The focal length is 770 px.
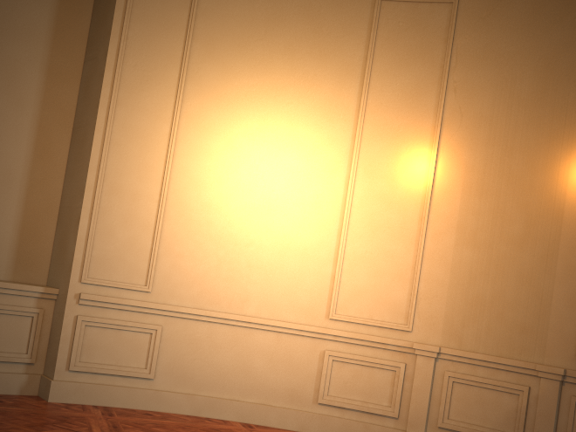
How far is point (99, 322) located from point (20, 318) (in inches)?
24.5

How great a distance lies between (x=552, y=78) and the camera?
6.01 meters

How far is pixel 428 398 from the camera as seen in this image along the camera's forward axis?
6065 mm

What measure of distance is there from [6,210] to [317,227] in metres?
2.58

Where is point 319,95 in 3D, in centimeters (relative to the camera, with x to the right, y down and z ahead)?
(28, -104, 672)

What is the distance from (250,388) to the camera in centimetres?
649

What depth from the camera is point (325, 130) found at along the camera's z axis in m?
6.68

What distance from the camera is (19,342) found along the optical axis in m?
6.28

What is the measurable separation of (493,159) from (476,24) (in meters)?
1.16

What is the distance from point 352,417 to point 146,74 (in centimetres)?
332

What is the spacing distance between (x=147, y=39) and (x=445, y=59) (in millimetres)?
2491

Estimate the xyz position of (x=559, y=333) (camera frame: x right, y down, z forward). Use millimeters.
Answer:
(2004, 868, 5606)

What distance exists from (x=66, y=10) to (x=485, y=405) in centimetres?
478

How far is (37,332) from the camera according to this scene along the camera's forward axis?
634 cm

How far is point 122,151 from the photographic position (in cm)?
646

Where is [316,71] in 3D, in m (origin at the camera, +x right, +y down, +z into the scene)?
(0.25, -1.25, 6.75)

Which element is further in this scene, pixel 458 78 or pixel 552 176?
pixel 458 78

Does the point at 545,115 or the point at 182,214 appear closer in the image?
the point at 545,115

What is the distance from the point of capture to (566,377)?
5486mm

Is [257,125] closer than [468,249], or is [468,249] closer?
[468,249]

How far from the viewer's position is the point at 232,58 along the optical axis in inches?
265
